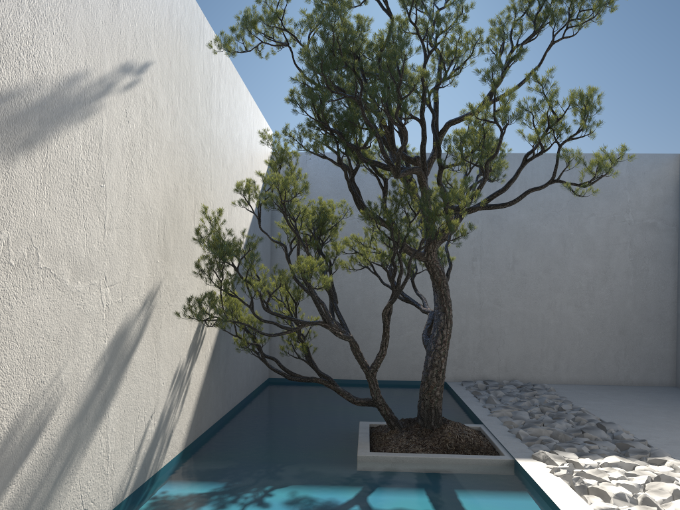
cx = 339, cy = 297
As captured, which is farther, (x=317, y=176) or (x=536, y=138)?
(x=317, y=176)

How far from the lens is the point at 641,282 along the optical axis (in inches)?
274

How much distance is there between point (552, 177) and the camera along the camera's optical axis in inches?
129

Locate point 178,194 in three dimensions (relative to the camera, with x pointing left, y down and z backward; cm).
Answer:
(101, -64, -367)

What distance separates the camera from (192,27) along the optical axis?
3.89 metres

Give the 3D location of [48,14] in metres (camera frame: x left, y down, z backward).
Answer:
(1.07, -1.04, -2.16)

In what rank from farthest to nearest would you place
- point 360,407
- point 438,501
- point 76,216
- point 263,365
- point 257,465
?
point 263,365 → point 360,407 → point 257,465 → point 438,501 → point 76,216

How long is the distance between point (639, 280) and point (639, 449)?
144 inches

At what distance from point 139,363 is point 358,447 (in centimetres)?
164

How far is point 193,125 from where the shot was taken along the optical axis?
395cm

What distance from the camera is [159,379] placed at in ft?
11.1

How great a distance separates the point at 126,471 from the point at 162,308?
935 millimetres

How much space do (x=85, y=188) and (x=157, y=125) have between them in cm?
96

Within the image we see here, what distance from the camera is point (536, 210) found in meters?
7.02

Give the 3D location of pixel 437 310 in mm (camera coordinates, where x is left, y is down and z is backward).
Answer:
(-696, 92, -4204)

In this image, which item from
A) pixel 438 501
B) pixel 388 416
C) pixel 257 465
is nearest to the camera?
pixel 438 501

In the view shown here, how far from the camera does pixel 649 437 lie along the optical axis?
14.4 feet

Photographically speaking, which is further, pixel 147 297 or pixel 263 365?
pixel 263 365

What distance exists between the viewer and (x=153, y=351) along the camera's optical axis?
10.7 ft

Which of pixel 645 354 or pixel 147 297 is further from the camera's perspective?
pixel 645 354

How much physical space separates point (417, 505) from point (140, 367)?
1.61 metres

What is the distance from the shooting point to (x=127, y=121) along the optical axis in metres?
2.88

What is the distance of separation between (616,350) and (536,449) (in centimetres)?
361
